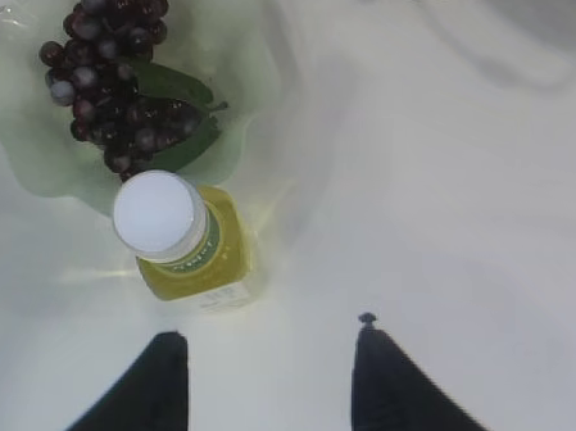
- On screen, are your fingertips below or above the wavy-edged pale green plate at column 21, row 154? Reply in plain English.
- In the photo, the fingertips are below the wavy-edged pale green plate at column 21, row 154.
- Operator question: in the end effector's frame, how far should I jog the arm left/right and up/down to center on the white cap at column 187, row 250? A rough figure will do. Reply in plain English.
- Aligning the claw with the white cap at column 187, row 250 in the end effector's frame takes 36 mm to the left and 50 mm down.
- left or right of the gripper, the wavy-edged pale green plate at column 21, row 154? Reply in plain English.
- Left!
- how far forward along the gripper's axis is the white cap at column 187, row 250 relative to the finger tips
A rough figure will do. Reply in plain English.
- It's 165 mm.
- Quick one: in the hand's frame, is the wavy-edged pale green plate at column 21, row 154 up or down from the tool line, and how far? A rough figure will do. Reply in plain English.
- In the gripper's own frame, the vertical correction needed to align with the wavy-edged pale green plate at column 21, row 154 is 55 mm down.
